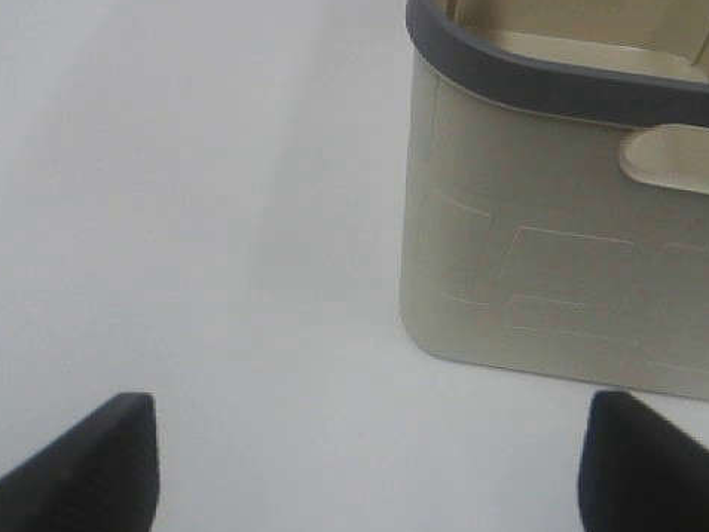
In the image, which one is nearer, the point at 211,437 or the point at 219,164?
the point at 211,437

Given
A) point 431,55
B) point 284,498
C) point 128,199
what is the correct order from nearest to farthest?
point 431,55, point 284,498, point 128,199

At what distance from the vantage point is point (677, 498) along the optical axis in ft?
0.296

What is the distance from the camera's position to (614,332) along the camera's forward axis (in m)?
0.357

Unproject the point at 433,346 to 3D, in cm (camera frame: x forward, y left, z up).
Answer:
(40.2, -4.3, -4.4)

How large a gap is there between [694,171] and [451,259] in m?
0.258

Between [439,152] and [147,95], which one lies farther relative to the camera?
[147,95]

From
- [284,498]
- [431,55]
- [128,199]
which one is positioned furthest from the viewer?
[128,199]

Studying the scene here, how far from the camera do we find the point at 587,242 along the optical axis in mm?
301

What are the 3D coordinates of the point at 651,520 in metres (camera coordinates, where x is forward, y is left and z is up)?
(0.097, -0.039, -0.033)

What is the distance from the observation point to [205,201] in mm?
470

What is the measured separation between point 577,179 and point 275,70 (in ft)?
1.089

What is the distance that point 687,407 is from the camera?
0.404m

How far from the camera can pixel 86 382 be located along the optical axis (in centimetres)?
39.1

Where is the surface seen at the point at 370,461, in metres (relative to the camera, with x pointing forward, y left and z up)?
(0.376, -0.008, -0.098)

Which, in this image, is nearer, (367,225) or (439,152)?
(439,152)

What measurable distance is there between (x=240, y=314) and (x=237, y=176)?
0.107m

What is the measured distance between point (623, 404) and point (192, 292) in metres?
0.345

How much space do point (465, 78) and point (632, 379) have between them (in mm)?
223

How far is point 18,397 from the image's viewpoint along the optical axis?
385 millimetres

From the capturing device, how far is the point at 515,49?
57.7cm

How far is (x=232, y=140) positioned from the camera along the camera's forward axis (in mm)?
503

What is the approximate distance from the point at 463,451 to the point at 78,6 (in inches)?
17.48
